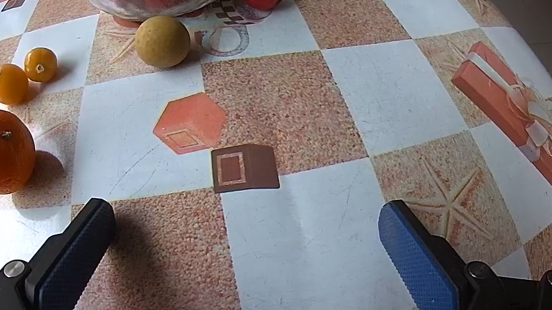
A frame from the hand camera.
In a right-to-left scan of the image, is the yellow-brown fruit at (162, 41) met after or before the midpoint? After
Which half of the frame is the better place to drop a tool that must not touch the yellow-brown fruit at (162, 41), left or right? Right
